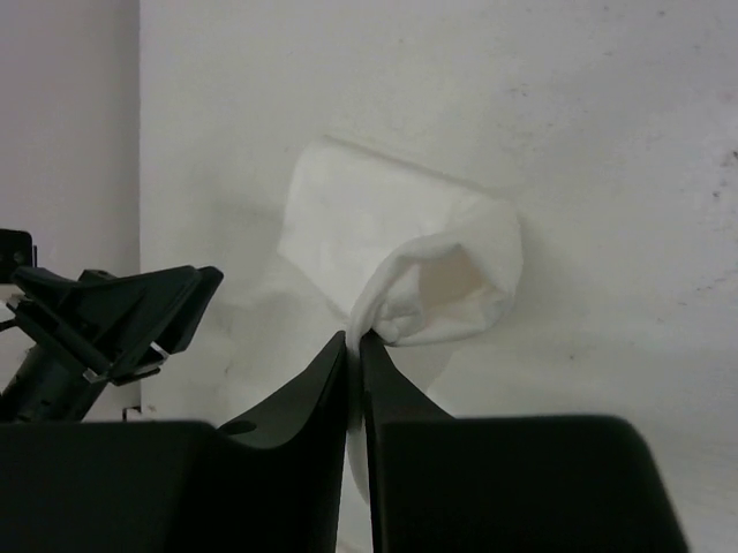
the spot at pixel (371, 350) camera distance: 4.8 inches
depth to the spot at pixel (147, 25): 26.5 inches
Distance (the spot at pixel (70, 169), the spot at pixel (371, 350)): 29.8 inches
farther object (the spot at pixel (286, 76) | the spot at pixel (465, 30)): the spot at pixel (286, 76)
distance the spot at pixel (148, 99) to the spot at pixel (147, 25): 4.5 inches
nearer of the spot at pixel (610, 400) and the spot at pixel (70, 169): the spot at pixel (610, 400)
